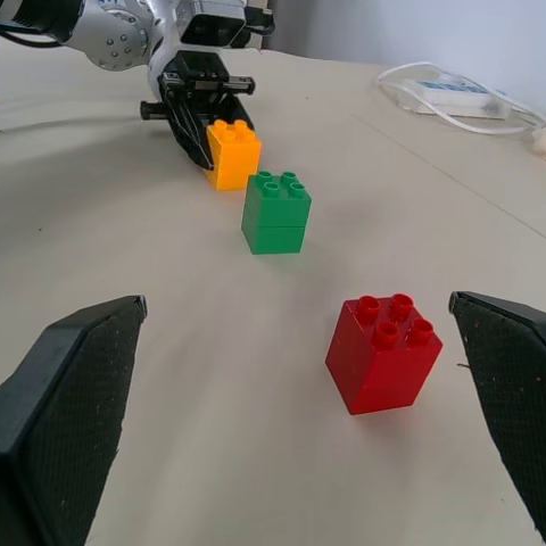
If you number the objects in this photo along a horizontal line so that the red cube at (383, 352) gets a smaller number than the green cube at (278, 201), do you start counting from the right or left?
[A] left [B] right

[B] right

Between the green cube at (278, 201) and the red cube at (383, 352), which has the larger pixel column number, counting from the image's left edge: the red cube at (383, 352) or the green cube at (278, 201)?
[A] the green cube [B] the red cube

[B] the red cube

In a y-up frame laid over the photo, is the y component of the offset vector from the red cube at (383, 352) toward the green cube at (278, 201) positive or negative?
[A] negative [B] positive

[B] positive

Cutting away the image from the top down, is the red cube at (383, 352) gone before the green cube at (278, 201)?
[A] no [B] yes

[A] no

